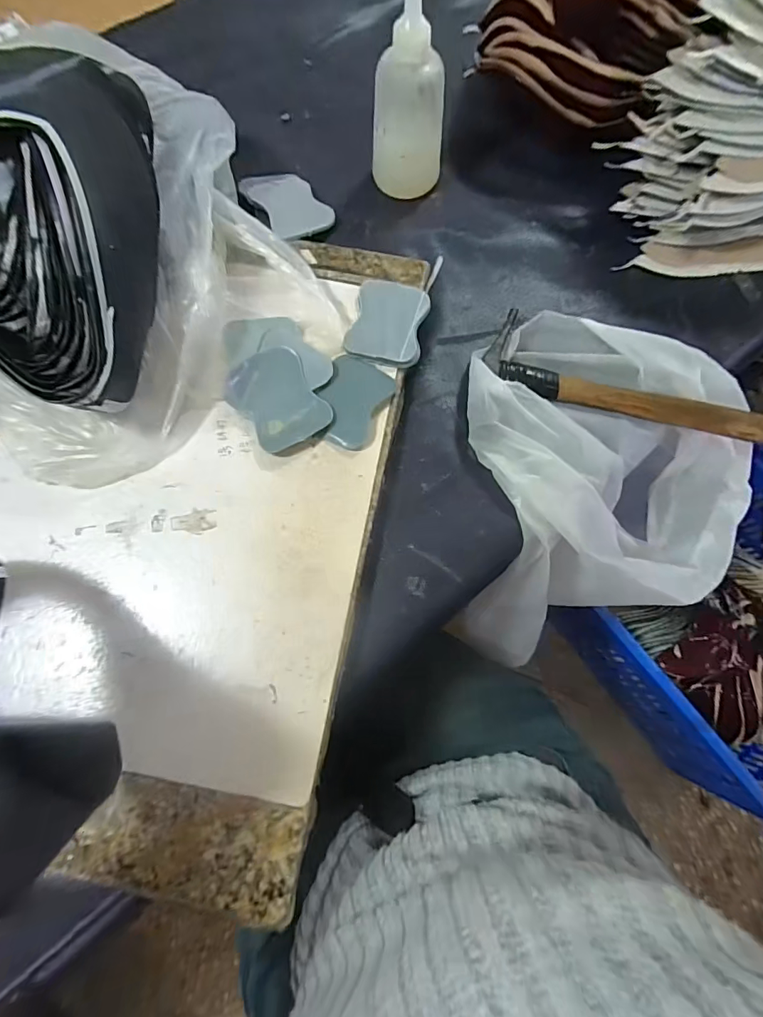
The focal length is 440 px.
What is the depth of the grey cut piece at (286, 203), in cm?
41.5
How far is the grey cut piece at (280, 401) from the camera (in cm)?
33.3
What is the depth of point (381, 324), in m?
0.37
